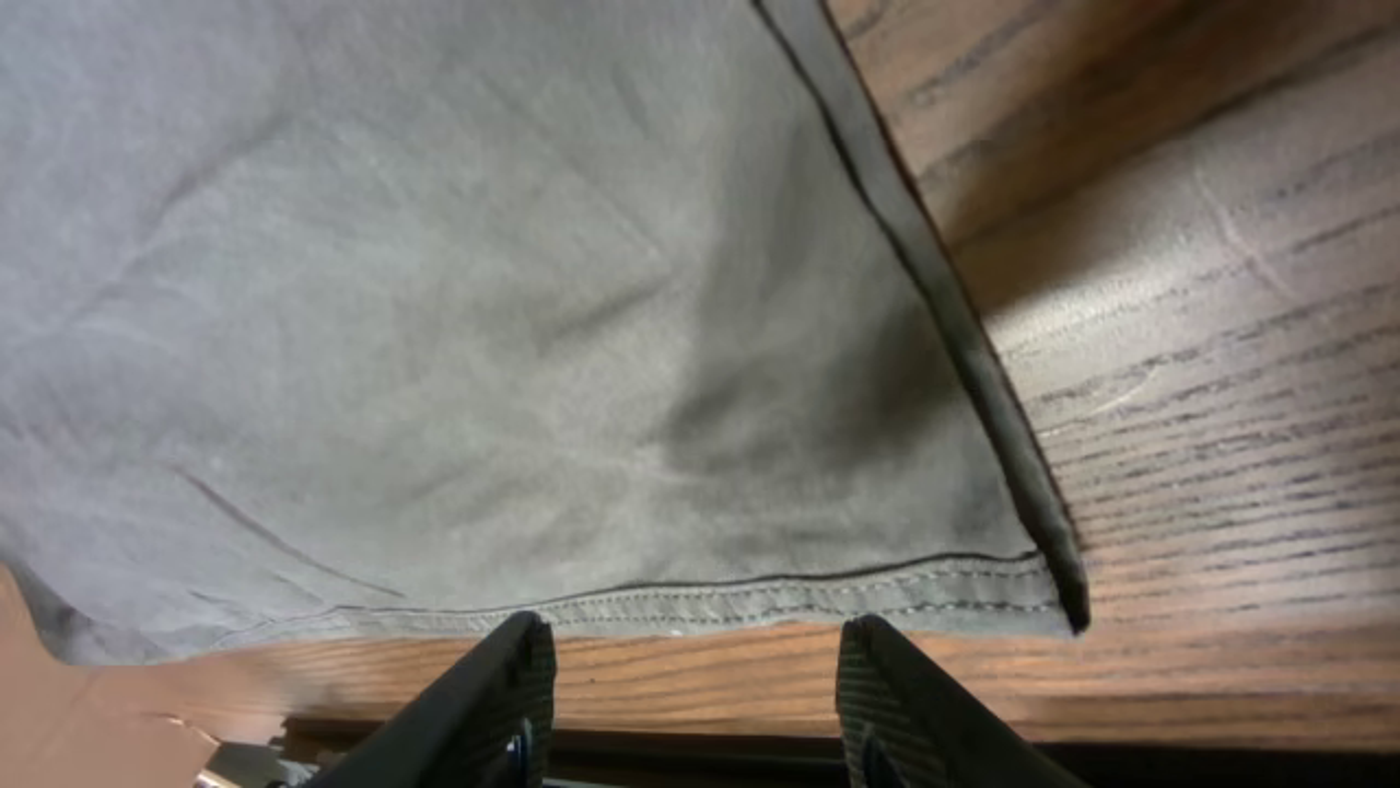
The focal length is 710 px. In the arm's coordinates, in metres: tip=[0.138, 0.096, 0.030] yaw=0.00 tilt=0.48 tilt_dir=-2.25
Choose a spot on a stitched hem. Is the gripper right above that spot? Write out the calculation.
Stitched hem: at (764, 596)
Going straight down, the gripper lands at: (767, 437)
Gap right in the picture ~ 0.003 m
Gap up in the picture ~ -0.053 m
Picture right, in the arm's axes = (cos(yaw), sin(yaw)) = (cos(0.00), sin(0.00)) = (1.000, 0.000)
Picture up, in the arm's axes = (-sin(yaw), cos(yaw)) = (0.000, 1.000)
Move = gap right * picture right + gap up * picture up = 0.003 * (1.000, 0.000) + (-0.053) * (0.000, 1.000) = (0.003, -0.053) m
Target = tip + move = (0.138, 0.096) + (0.003, -0.053) = (0.141, 0.043) m
Distance to move = sqrt(0.003**2 + (-0.053)**2) = 0.053 m
Lined up (within 0.02 m)? 0.053 >= 0.02, so no
